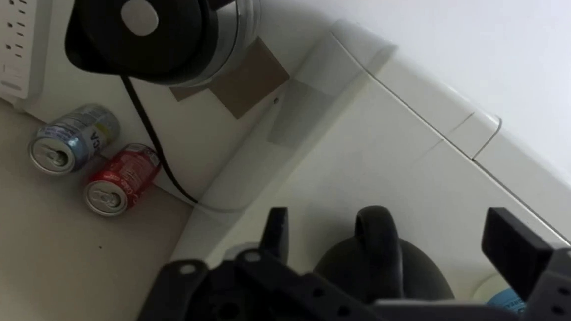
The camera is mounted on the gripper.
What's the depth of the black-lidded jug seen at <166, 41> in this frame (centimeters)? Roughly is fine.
Roughly 30 cm from the viewpoint.

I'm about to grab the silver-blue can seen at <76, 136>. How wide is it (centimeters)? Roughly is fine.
It measures about 7 cm.

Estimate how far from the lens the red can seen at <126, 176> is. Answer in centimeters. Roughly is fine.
Approximately 49 cm.

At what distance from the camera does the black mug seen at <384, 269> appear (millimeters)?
208 mm.

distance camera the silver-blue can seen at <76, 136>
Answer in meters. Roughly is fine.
0.46 m from the camera.

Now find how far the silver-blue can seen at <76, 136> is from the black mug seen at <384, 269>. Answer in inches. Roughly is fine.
I'd say 17 in.

